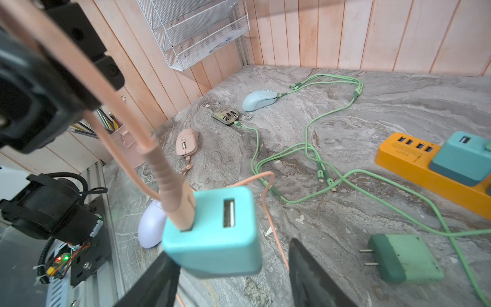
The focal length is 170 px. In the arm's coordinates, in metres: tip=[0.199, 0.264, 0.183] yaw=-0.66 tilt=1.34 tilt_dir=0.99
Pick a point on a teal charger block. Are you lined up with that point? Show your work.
Teal charger block: pixel (212, 234)
Spot straight below the gripper: (236, 249)
Gap right in the image: about 0.001 m
Gap up in the image: about -0.007 m, ignoring height (the point only appears above the landing spot because of the viewpoint)
Image right, in the arm's axes = (cos(yaw), sin(yaw)) = (cos(-0.66), sin(-0.66)) = (0.790, -0.613)
Image up, in the arm's axes = (-sin(yaw), cos(yaw)) = (0.613, 0.790)
Move = gap right * image right + gap up * image up = 0.001 * (0.790, -0.613) + (-0.007) * (0.613, 0.790) = (-0.004, -0.006) m
Target = tip + move = (0.199, 0.264) + (-0.004, -0.006) = (0.195, 0.258) m
Length of the move = sqrt((-0.004)^2 + (-0.006)^2) = 0.007 m
Lined up (within 0.02 m)? 0.007 < 0.02, so yes
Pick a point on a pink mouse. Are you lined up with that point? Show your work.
Pink mouse: pixel (186, 142)
Spot straight below the gripper: (236, 249)
Gap right in the image: about -0.191 m
Gap up in the image: about 0.330 m
Image right, in the arm's axes = (cos(yaw), sin(yaw)) = (cos(-0.66), sin(-0.66)) = (0.790, -0.613)
Image up, in the arm's axes = (-sin(yaw), cos(yaw)) = (0.613, 0.790)
Move = gap right * image right + gap up * image up = -0.191 * (0.790, -0.613) + 0.330 * (0.613, 0.790) = (0.051, 0.378) m
Target = tip + move = (0.199, 0.264) + (0.051, 0.378) = (0.250, 0.642) m
Length of the move = sqrt(0.051^2 + 0.378^2) = 0.381 m
Lined up (within 0.02 m)? 0.381 >= 0.02, so no
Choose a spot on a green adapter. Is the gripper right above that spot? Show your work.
Green adapter: pixel (403, 259)
Spot straight below the gripper: (236, 249)
Gap right in the image: about 0.135 m
Gap up in the image: about 0.031 m, ignoring height (the point only appears below the landing spot because of the viewpoint)
Image right, in the arm's axes = (cos(yaw), sin(yaw)) = (cos(-0.66), sin(-0.66)) = (0.790, -0.613)
Image up, in the arm's axes = (-sin(yaw), cos(yaw)) = (0.613, 0.790)
Move = gap right * image right + gap up * image up = 0.135 * (0.790, -0.613) + 0.031 * (0.613, 0.790) = (0.126, -0.058) m
Target = tip + move = (0.199, 0.264) + (0.126, -0.058) = (0.325, 0.206) m
Length of the move = sqrt(0.126^2 + (-0.058)^2) = 0.139 m
Lined up (within 0.02 m)? 0.139 >= 0.02, so no
